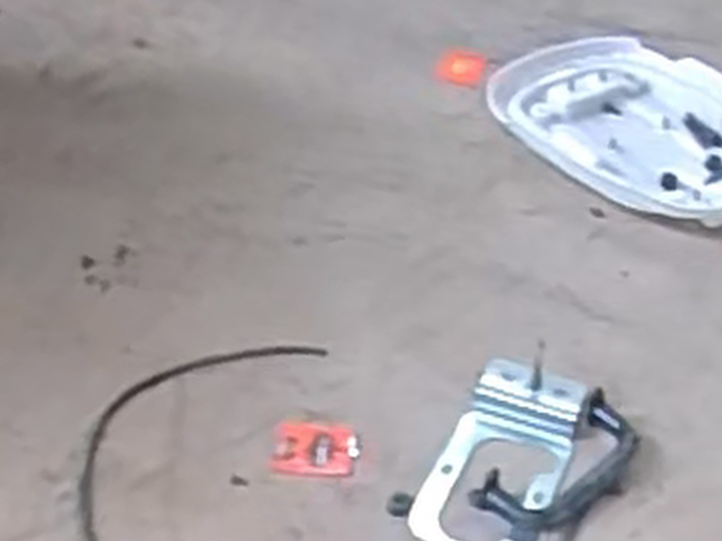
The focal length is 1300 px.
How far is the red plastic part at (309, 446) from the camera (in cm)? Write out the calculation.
Edges: (274, 445), (359, 454)
Physical span ~ 7.3 cm
Apparent span = sqrt((359 - 274)**2 + (454 - 445)**2) = 85 px
Depth = focal length * physical span / apparent span = 1300 * 7.3 / 85 = 111.6 cm
